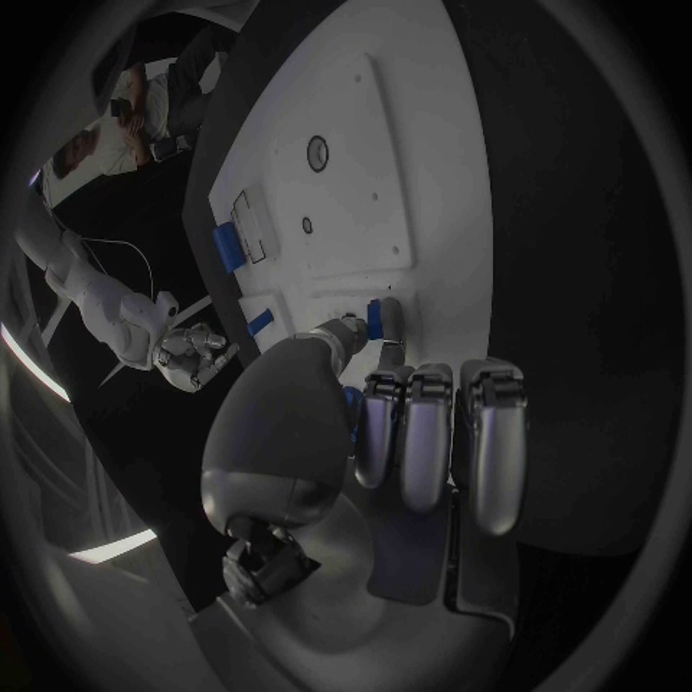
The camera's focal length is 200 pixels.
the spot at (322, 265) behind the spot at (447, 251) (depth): 2.5 inches
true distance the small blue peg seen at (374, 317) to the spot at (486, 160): 4.2 inches
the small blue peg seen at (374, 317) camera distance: 5.6 inches
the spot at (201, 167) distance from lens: 9.7 inches
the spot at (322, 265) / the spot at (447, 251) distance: 4.1 inches
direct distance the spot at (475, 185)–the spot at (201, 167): 17.1 inches
